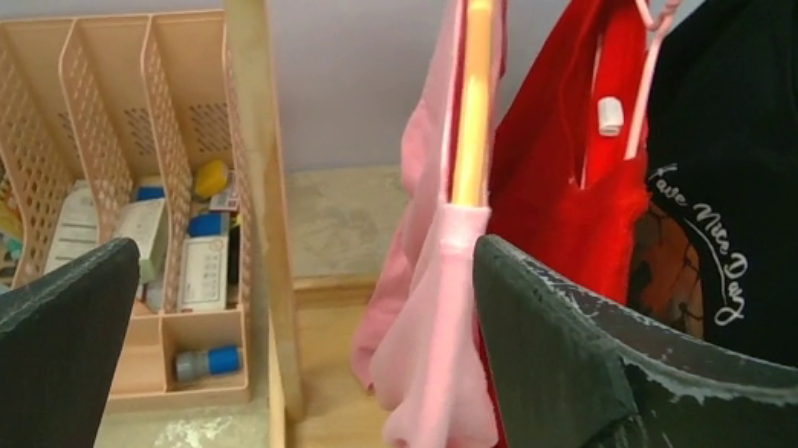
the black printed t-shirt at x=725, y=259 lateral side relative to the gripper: right
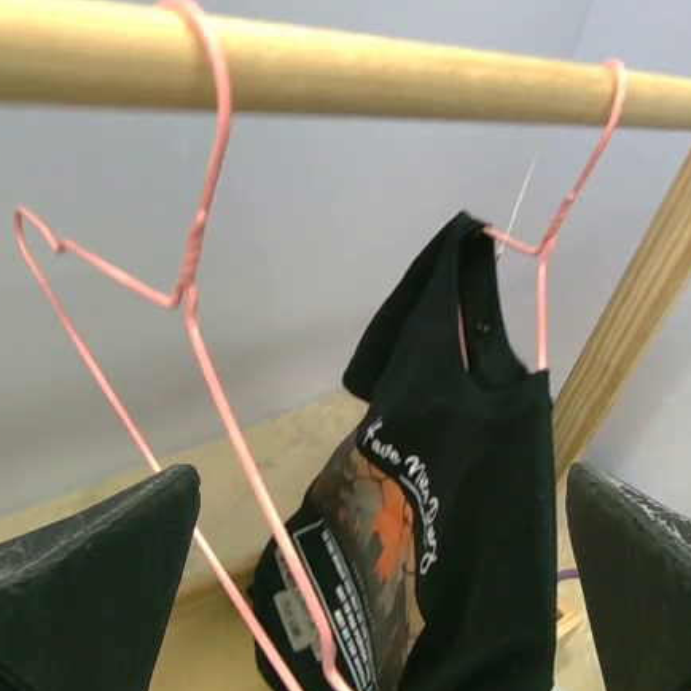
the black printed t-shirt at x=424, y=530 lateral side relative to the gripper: right
